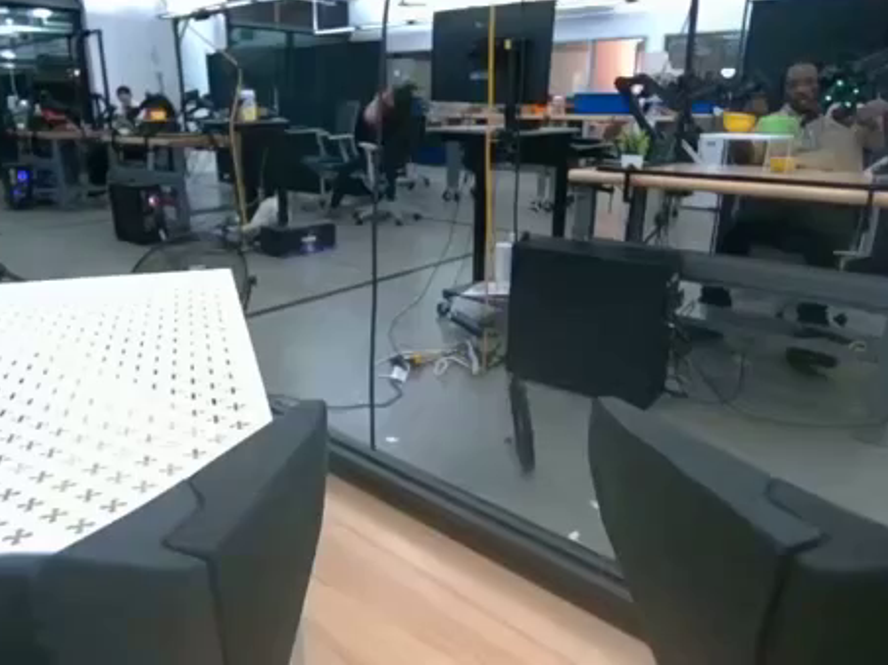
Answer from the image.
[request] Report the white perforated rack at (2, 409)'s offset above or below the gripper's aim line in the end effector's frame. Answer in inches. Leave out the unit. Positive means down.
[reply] 2.6
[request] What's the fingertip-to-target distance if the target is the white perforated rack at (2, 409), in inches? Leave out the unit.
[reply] 8.7
